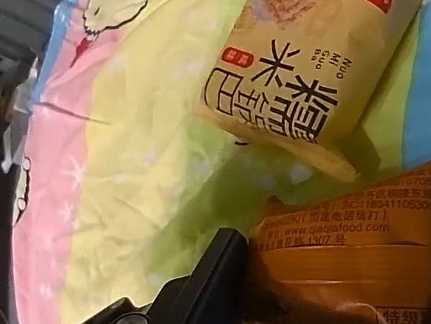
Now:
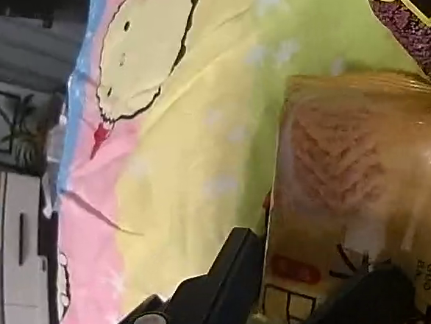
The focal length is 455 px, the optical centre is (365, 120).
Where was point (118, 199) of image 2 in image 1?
[92, 93]
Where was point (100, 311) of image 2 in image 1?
[55, 206]
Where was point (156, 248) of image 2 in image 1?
[121, 133]
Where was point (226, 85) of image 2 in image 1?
out of view
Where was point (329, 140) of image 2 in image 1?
out of view
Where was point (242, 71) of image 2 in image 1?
out of view
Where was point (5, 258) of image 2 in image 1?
out of view
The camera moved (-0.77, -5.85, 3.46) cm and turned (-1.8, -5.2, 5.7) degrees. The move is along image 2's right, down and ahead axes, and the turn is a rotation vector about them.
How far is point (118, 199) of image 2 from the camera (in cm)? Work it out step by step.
In image 1: (92, 93)
Lens distortion: too large to triangulate
Depth by eye ≈ 25.4 cm
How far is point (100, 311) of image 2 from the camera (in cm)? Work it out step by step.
In image 1: (55, 206)
Lens distortion: too large to triangulate
Depth by eye ≈ 25.7 cm
